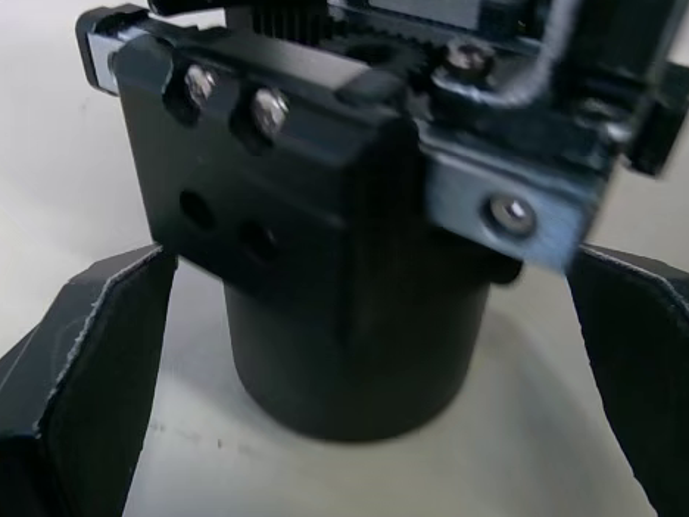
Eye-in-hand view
Input: How far from the surface at <608, 317> is the surface at <452, 80> in centimeters? Roughly is fine.
Output: 4cm
Input: Looking at this photo, is the surface at <365, 458> farther from the camera than the surface at <452, 80>?
1) No
2) Yes
Output: 2) Yes
Input: does the surface at <682, 348> exceed 10cm in distance from the camera
1) No
2) Yes
Output: 1) No
Input: The surface at <365, 458> from the surface at <147, 140>, distance?
1) 3cm
2) 6cm
Output: 2) 6cm
Input: Camera distance of the surface at <253, 211>?
1) 7cm
2) 2cm
3) 3cm
Output: 1) 7cm
